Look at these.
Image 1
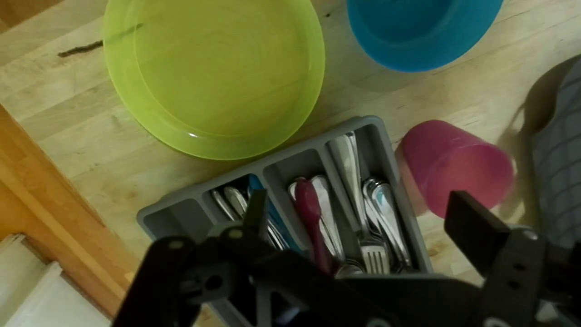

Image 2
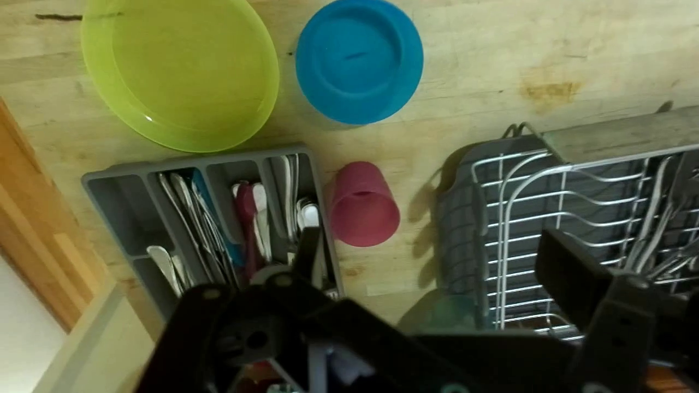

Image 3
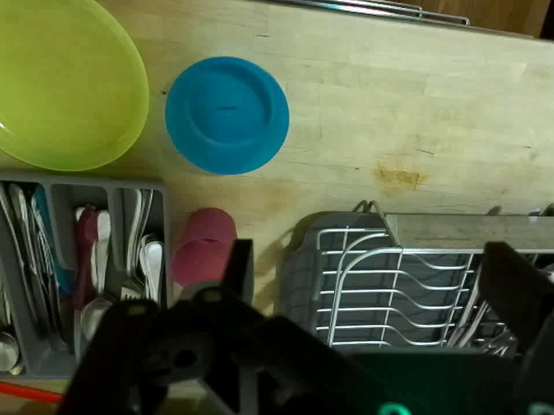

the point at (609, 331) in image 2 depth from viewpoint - 8.8 cm.
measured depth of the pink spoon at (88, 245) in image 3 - 49.8 cm.
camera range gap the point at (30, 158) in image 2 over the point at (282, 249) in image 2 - 101.5 cm.
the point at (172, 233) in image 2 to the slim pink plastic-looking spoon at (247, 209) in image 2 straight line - 9.2 cm.
